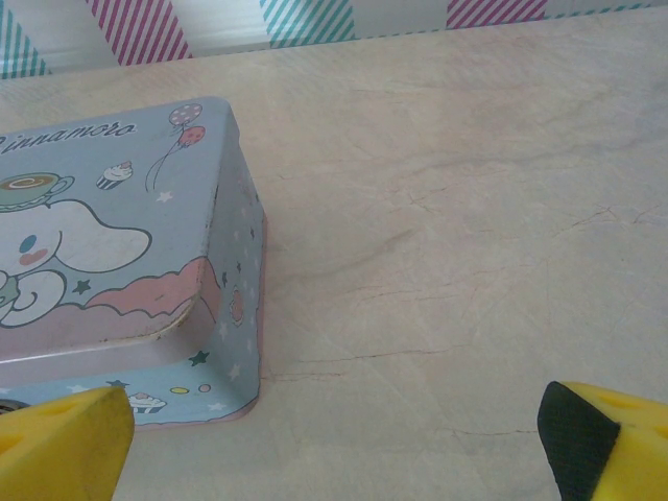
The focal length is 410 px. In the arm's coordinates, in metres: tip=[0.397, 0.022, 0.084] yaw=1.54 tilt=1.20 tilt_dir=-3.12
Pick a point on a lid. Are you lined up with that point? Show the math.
Lid: pixel (108, 197)
Going straight down, the gripper lands at: (361, 484)
Offset right in the picture ~ -0.086 m
Offset up in the picture ~ 0.081 m
Picture right, in the arm's axes = (cos(yaw), sin(yaw)) = (cos(1.54), sin(1.54)) = (0.031, 1.000)
Picture up, in the arm's axes = (-sin(yaw), cos(yaw)) = (-1.000, 0.031)
Move = offset right * picture right + offset up * picture up = -0.086 * (0.031, 1.000) + 0.081 * (-1.000, 0.031) = (-0.084, -0.083) m
Goal = tip + move = (0.397, 0.022) + (-0.084, -0.083) = (0.313, -0.061) m
Distance to move = sqrt((-0.084)**2 + (-0.083)**2) = 0.118 m
Lined up (within 0.02 m)? 0.118 >= 0.02, so no
